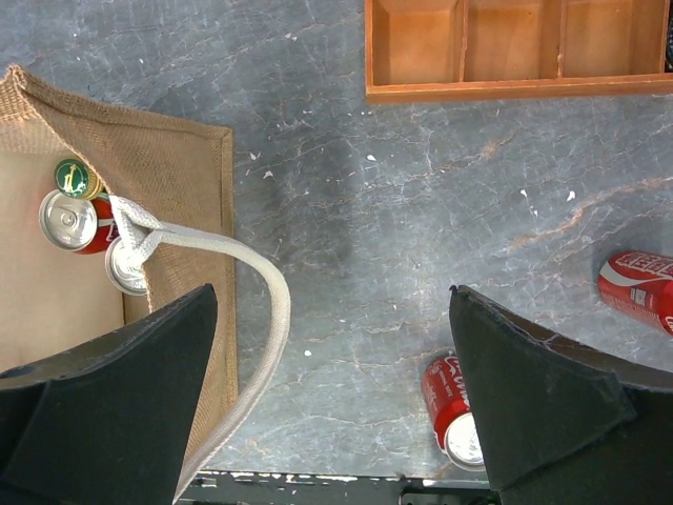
what's the forward distance to the green-and-yellow can at (78,181) from the fingertips along the gripper's axis
Report lengths in centimetres. 12.2 cm
What left-right shift would put the TCP in line with the bag at (166,165)? Report lengths in centimetres. 12.8 cm left
how far to the red can at (78,225) from the fingertips
Report lengths in centimetres. 29.4 cm
Determine the left-right offset of the green-and-yellow can at (78,181) from the fingertips. Report lengths in centimetres. 16.5 cm left
I need the approach-axis distance from the fingertips to the bag at (166,165). Report lengths in centimetres. 17.0 cm
